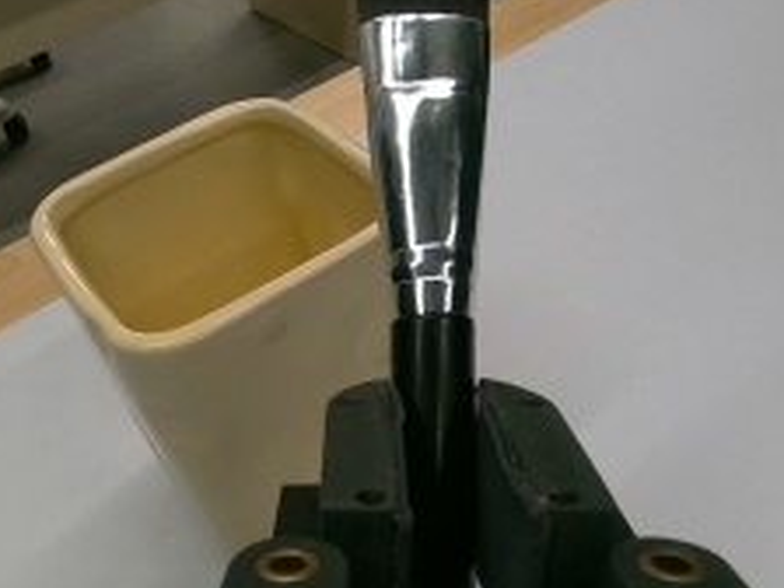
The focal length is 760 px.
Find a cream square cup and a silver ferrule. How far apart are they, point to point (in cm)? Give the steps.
Cream square cup: at (204, 239), depth ≈ 23.4 cm
Silver ferrule: at (425, 54), depth ≈ 9.4 cm
Gap across the image ≈ 5.6 cm
Depth gap = 23.4 - 9.4 = 14.0 cm
Straight-line distance = √(gap across the image² + depth gap²) = √(5.6² + 14.0²) = 15.1 cm
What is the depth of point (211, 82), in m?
1.805
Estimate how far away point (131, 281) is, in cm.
22.7
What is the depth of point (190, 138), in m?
0.213
